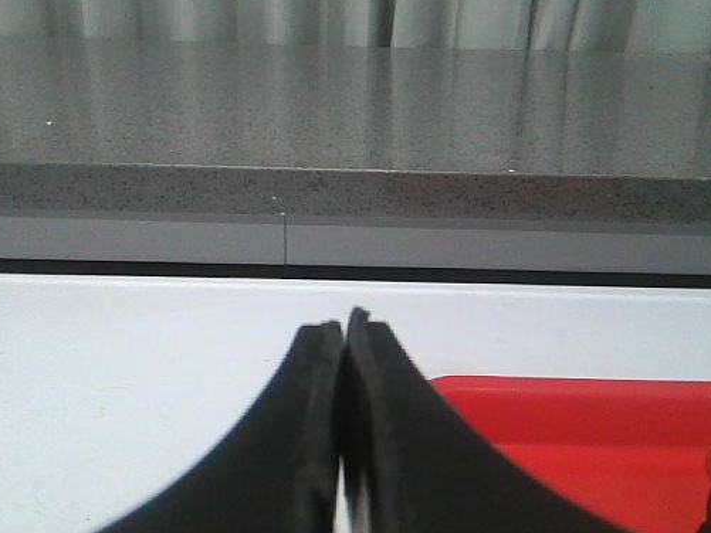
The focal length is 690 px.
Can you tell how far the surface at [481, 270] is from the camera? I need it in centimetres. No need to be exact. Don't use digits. Fifty-nine centimetres
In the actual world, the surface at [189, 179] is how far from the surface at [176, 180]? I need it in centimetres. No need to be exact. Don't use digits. One centimetre
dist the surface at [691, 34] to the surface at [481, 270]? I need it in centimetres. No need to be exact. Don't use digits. Seventy-nine centimetres
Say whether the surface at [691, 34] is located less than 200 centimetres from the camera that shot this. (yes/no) Yes
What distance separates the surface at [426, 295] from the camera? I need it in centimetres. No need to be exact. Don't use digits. Fifty-six centimetres
